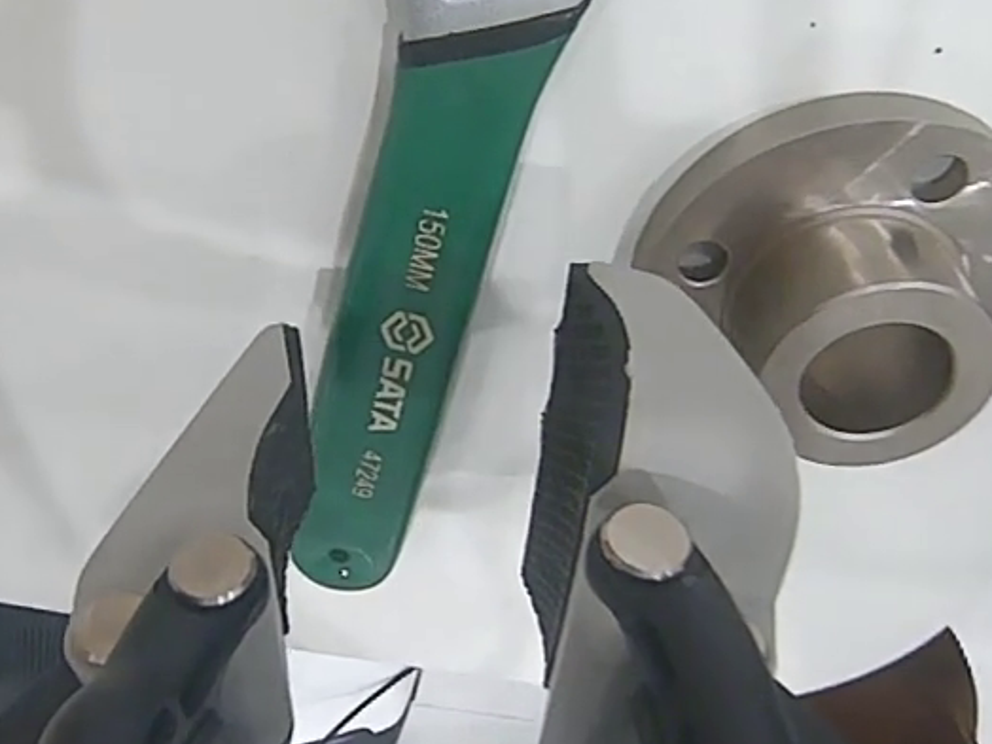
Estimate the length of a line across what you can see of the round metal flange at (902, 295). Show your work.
Physical size ~ 4.5 cm
Endpoints: (753, 124), (989, 395)
Size in pixels = sqrt((989 - 753)**2 + (395 - 124)**2) = 359 px
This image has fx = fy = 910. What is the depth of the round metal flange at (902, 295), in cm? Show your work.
Distance from the camera = focal length * physical size / size in pixels = 910 * 4.5 / 359 = 11.4 cm
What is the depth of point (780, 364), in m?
0.113
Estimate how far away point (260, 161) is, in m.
0.126
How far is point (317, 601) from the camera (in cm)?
18.8
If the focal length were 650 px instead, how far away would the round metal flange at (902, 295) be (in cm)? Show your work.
Distance from the camera = focal length * physical size / size in pixels = 650 * 4.5 / 359 = 8.1 cm
